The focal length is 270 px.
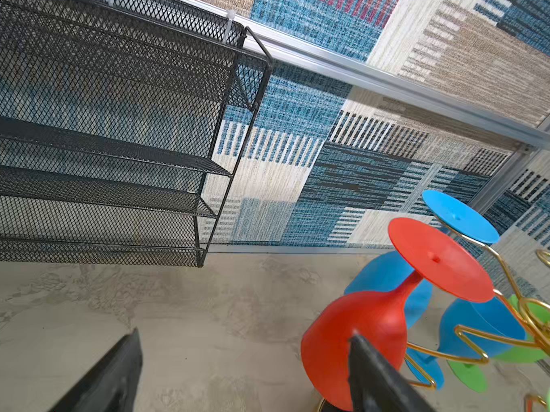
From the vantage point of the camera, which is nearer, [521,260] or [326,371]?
[326,371]

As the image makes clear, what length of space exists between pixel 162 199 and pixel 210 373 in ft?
0.841

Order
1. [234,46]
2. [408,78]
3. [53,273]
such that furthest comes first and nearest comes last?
[408,78] → [53,273] → [234,46]

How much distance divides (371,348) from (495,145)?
84.0 centimetres

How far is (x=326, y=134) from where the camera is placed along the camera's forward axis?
1.765 feet

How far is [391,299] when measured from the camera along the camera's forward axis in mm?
252

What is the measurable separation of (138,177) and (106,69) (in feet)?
0.564

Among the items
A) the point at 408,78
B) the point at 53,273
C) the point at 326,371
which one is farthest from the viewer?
the point at 408,78

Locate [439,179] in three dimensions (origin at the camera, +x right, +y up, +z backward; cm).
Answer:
(41.6, 6.5, -74.9)

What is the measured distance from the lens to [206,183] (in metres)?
0.506

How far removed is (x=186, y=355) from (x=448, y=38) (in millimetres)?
643

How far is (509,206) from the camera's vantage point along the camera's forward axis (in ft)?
2.626

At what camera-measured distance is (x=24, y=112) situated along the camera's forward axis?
1.081ft

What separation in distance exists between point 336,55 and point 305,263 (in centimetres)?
40.9

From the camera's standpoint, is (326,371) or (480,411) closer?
(326,371)

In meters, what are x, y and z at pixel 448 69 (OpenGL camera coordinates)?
(0.315, 0.238, -0.532)

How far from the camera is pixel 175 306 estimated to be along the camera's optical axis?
0.436 m

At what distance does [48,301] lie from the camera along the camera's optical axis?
361 mm

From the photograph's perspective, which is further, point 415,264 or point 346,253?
point 346,253

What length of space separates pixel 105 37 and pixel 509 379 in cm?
89.2

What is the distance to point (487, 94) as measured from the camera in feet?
2.001

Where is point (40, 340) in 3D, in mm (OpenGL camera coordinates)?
(-307, -165, -326)

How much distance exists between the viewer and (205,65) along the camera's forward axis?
0.338m
